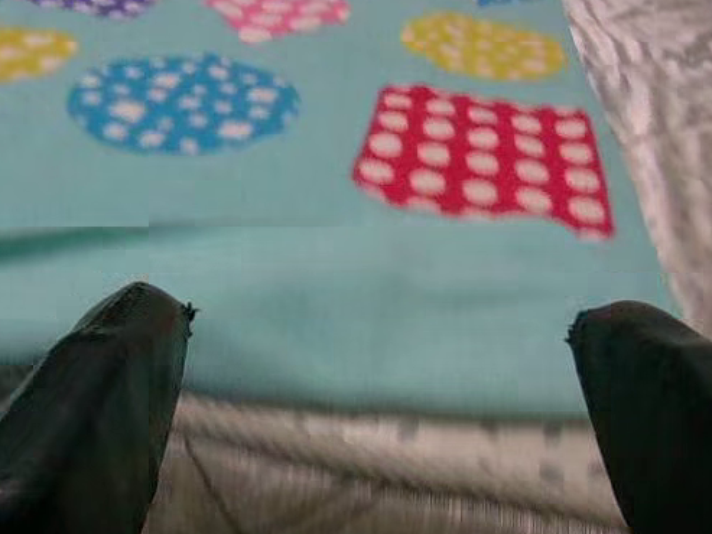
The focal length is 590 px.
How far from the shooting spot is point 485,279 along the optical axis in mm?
242

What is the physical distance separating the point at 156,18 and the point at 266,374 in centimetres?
36.4

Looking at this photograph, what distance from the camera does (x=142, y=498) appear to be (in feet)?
0.255

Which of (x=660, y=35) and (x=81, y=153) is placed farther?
(x=660, y=35)

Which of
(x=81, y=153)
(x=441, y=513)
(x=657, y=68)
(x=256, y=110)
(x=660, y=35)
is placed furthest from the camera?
(x=660, y=35)

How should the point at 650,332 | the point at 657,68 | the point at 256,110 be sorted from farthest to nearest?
the point at 657,68, the point at 256,110, the point at 650,332

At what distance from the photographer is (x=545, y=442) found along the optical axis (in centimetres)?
19.1

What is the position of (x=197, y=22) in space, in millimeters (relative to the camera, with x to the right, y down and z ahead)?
(-122, -187, 449)

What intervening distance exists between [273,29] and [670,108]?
0.300 metres

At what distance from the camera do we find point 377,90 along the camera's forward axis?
390 mm

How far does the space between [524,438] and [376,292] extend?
73 mm

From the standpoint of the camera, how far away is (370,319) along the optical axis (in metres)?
0.208

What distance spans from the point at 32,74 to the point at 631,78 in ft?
1.416

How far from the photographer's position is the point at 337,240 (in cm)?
25.2

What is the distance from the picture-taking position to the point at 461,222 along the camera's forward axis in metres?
0.283

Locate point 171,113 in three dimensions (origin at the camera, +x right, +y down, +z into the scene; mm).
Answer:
(-106, -88, 334)

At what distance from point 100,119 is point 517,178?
0.232 m

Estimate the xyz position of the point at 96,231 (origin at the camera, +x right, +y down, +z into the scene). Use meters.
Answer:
(-0.103, -0.014, 0.228)

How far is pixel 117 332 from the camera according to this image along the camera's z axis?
0.245ft

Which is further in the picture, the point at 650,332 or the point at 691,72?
the point at 691,72

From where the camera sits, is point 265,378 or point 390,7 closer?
point 265,378

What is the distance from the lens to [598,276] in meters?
0.263

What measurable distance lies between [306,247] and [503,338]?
8.6cm
